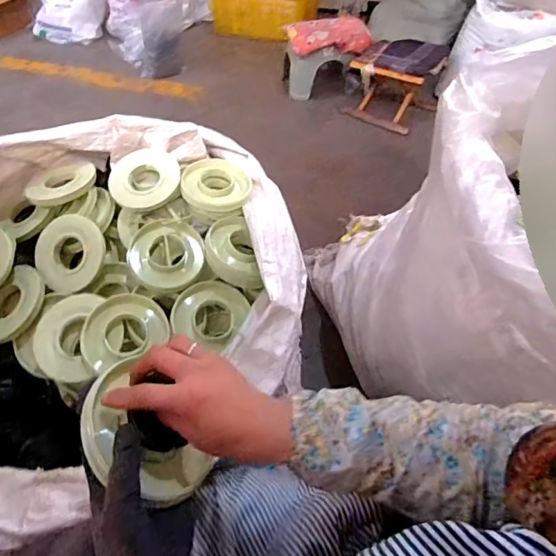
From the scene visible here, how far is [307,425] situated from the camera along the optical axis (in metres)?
0.42

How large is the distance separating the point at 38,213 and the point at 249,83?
1.60 metres

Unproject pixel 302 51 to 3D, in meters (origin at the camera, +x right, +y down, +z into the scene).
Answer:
(0.104, -0.995, 1.899)

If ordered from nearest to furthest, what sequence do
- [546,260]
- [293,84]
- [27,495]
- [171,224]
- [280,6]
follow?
[27,495] → [171,224] → [546,260] → [293,84] → [280,6]

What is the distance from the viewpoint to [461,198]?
24.60 inches

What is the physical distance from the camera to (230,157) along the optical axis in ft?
2.83

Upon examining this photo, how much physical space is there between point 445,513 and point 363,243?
739mm

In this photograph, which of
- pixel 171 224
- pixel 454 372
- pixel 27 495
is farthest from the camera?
pixel 171 224

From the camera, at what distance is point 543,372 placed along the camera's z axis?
0.56 meters

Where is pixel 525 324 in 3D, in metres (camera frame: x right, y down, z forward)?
(0.247, 0.038, 0.532)

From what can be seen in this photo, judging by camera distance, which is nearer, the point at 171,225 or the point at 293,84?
the point at 171,225

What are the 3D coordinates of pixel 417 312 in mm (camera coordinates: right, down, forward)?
(198, 39, 741)

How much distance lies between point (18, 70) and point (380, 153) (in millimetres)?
1884

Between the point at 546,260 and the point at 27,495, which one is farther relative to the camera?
the point at 546,260

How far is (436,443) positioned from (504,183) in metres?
0.34

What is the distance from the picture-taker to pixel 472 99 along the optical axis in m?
0.72

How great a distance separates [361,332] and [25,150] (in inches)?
27.82

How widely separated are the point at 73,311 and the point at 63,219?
16.7 cm

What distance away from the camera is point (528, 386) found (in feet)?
1.95

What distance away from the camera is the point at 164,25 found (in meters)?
2.04

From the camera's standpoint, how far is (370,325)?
2.888ft

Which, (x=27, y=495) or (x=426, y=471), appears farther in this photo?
(x=27, y=495)

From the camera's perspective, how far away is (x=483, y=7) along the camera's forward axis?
74.78 inches
